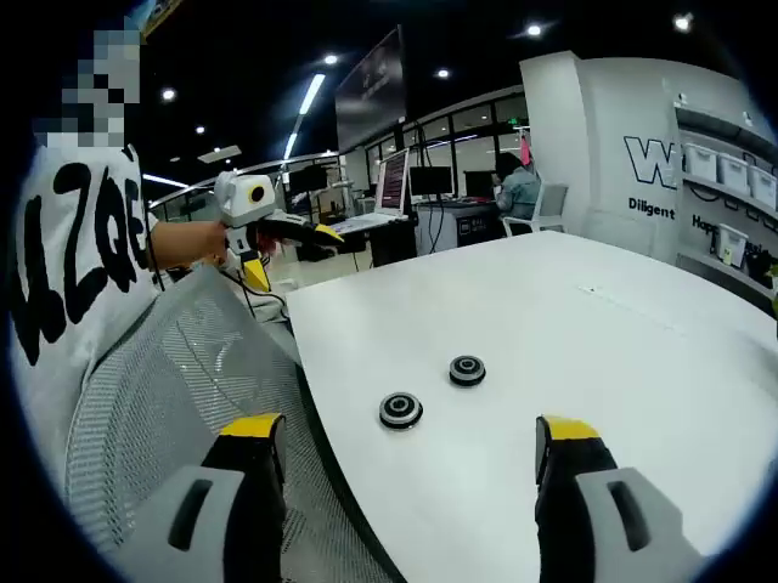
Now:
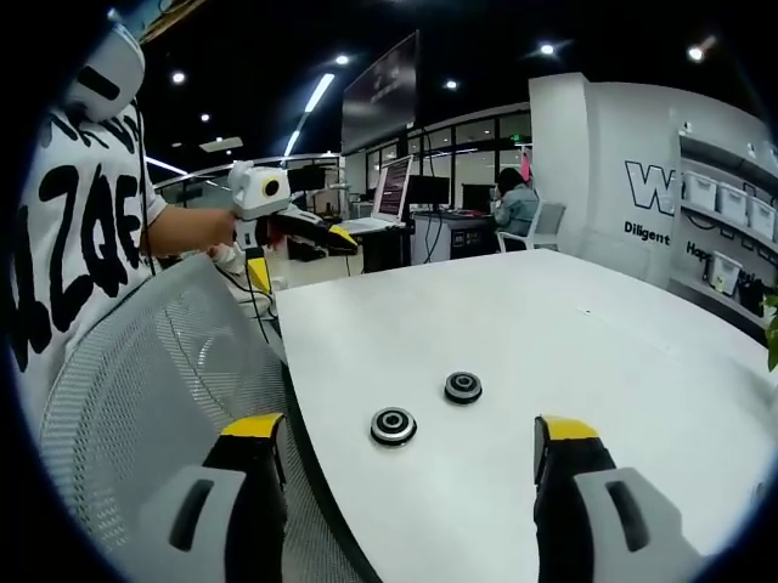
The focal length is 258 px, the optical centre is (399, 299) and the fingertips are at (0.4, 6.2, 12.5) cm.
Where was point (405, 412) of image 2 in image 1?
[411, 396]
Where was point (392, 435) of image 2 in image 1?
[399, 418]
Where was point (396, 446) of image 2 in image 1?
[404, 429]
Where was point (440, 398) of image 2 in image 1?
[445, 382]
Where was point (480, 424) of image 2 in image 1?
[484, 405]
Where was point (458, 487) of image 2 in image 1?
[465, 468]
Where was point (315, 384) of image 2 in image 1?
[327, 377]
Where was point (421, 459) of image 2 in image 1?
[427, 440]
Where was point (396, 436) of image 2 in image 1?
[403, 419]
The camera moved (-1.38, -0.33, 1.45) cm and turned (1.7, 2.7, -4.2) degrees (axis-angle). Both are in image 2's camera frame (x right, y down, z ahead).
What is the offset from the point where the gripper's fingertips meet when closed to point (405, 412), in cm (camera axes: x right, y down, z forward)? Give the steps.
Match in image 1: (411, 396)
Lens distortion: small
Without the rotation = (411, 396) rotated by (-1.7, -2.7, 4.2) degrees = (391, 405)
Shift in x = 391 - 405 = -14 px
Pixels from centre = 391 - 399 = -8 px
Depth = (focal length * move right - pixels from centre * move ahead) / shift = (258 * (-1.38) - (-8) * 1.45) / (-14) = (-356.04 - (-11.6)) / (-14) = -344.44 / (-14) = 24.6 cm
Right of the camera: about 0.6 cm
Down from the camera: about 11.6 cm
Offset = (right, down, depth) - fingertips = (0.6, 11.6, 24.6) - (0.4, 6.2, 12.5) = (0.2, 5.4, 12.1) cm
Would closing now pinch that exact spot? no
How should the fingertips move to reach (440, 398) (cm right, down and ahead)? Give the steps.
Match in image 1: (445, 382)
Lens distortion: small
Without the rotation = (445, 382) rotated by (-1.7, -2.7, 4.2) degrees = (426, 393)
Shift in x = 426 - 440 = -14 px
Pixels from centre = 426 - 399 = 27 px
Depth = (focal length * move right - pixels from centre * move ahead) / shift = (258 * (-1.38) - 27 * 1.45) / (-14) = (-356.04 - 39.15) / (-14) = -395.19 / (-14) = 28.2 cm
Right of the camera: about 4.8 cm
Down from the camera: about 11.6 cm
Offset = (right, down, depth) - fingertips = (4.8, 11.6, 28.2) - (0.4, 6.2, 12.5) = (4.4, 5.4, 15.7) cm
Would closing now pinch that exact spot? no
